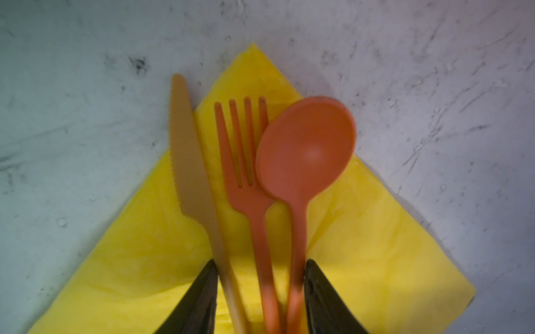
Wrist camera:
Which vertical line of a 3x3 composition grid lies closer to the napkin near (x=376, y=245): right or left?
Right
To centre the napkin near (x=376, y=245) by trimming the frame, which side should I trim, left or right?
Left
